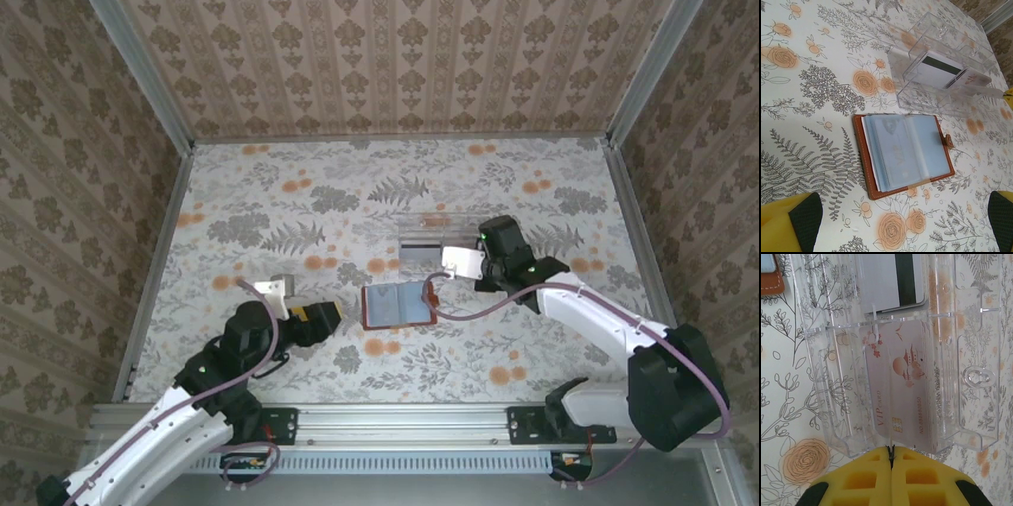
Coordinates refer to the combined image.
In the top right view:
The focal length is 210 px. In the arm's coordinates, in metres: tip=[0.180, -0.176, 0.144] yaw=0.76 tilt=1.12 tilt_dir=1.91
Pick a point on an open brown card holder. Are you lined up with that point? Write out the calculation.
Open brown card holder: at (904, 154)
Going straight down, the gripper lands at: (810, 221)
Gap right in the image ≈ 0.102 m
Gap up in the image ≈ 0.084 m
Image right, in the arm's axes = (cos(yaw), sin(yaw)) = (cos(0.76), sin(0.76)) = (0.725, 0.689)
Image up, in the arm's axes = (-sin(yaw), cos(yaw)) = (-0.689, 0.725)
Move = gap right × image right + gap up × image up = 0.102 × (0.725, 0.689) + 0.084 × (-0.689, 0.725) = (0.016, 0.131) m
Goal = tip + move = (0.180, -0.176) + (0.016, 0.131) = (0.196, -0.045) m
Length of the move = √(0.016² + 0.131²) = 0.132 m
Lined up (within 0.02 m)? 0.132 ≥ 0.02, so no
